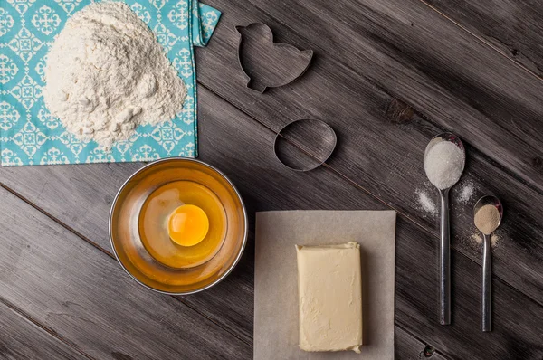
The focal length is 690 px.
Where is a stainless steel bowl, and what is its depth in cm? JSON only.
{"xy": [135, 244], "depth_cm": 66.2}
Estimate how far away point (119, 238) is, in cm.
64.9
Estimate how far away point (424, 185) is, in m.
0.719
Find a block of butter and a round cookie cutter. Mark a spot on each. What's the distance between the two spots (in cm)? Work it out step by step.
Block of butter: pixel (329, 297), depth ≈ 68.8 cm
Round cookie cutter: pixel (304, 144), depth ≈ 71.3 cm
Difference across the image ≈ 15.6 cm
Depth difference = 71.3 − 68.8 = 2.5 cm
Straight-line distance = √(difference across the image² + depth difference²) = √(15.6² + 2.5²) = 15.8 cm
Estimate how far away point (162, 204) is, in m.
0.675
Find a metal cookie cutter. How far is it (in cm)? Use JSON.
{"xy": [269, 58], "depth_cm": 71.4}
